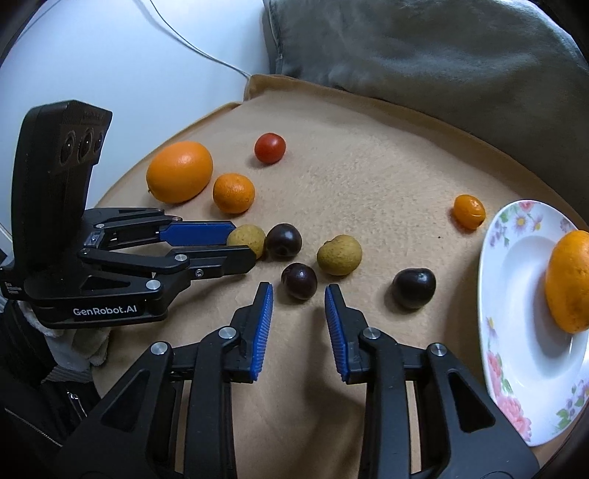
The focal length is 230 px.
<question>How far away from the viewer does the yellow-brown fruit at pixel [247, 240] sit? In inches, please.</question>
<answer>roughly 5.8 in</answer>
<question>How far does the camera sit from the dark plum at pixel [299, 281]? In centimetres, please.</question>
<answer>roughly 12.5 cm</answer>
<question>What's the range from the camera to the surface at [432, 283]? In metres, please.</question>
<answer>roughly 0.105 m</answer>
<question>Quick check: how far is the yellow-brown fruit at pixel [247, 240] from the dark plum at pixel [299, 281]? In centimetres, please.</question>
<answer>roughly 4.6 cm</answer>
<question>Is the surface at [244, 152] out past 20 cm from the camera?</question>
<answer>yep</answer>
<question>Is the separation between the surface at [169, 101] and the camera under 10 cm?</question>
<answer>nope</answer>
